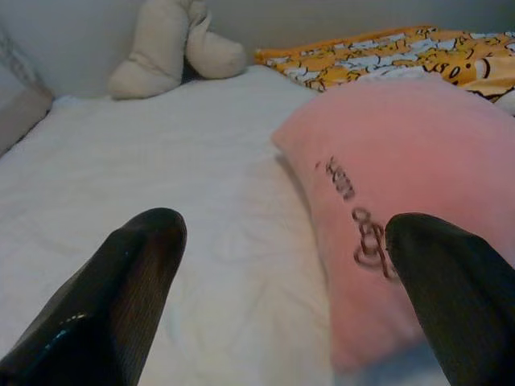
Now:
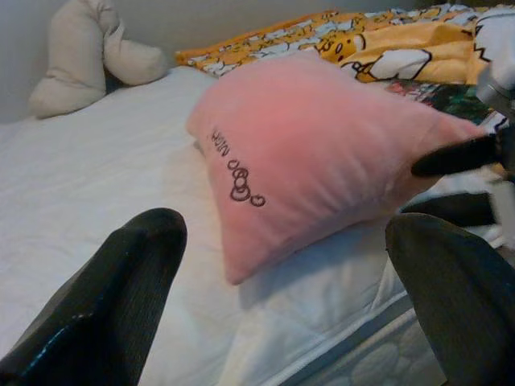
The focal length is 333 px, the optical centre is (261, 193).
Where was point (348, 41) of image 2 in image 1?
[468, 65]
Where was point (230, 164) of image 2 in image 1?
[356, 213]
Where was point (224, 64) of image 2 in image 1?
[308, 70]
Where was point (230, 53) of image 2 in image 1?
[313, 59]
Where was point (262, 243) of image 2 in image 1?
[392, 331]
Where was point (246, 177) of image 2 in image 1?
[380, 237]
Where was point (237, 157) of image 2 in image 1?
[368, 206]
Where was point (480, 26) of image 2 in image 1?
out of view
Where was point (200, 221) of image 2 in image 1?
[286, 260]
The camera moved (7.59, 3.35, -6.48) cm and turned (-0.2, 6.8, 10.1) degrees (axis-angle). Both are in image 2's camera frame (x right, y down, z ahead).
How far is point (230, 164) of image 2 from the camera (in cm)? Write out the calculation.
Same point in image 1: (356, 213)
Lens distortion: small
With the camera's turn undone = (356, 213) rotated by (0.2, -6.8, -10.1) degrees = (317, 198)
Disparity in x = 317 - 230 = 87 px
Pixels from centre = 317 - 261 = 56 px
Depth = (focal length * move right - pixels from centre * move ahead) / disparity = (333 * 7.59 - 56 * (-6.48)) / 87 = (2527.47 - (-362.88)) / 87 = 2890.35 / 87 = 33.2 cm
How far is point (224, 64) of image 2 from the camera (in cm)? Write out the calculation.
Same point in image 1: (308, 70)
Lens distortion: small
With the camera's turn undone = (308, 70) rotated by (0.2, -6.8, -10.1) degrees = (246, 67)
Disparity in x = 246 - 224 = 22 px
Pixels from centre = 246 - 261 = -15 px
Depth = (focal length * move right - pixels from centre * move ahead) / disparity = (333 * 7.59 - (-15) * (-6.48)) / 22 = (2527.47 - 97.2) / 22 = 2430.27 / 22 = 110.5 cm
